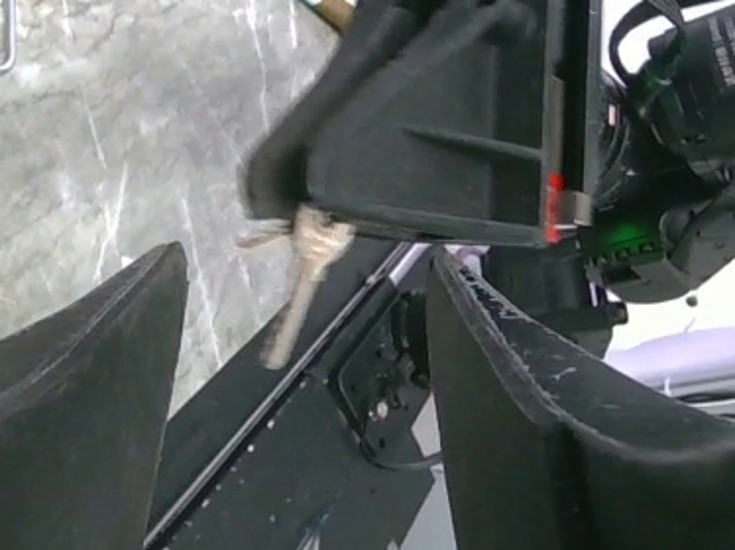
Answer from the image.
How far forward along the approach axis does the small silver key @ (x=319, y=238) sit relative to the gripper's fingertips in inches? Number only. 0.9
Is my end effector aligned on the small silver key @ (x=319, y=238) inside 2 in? yes
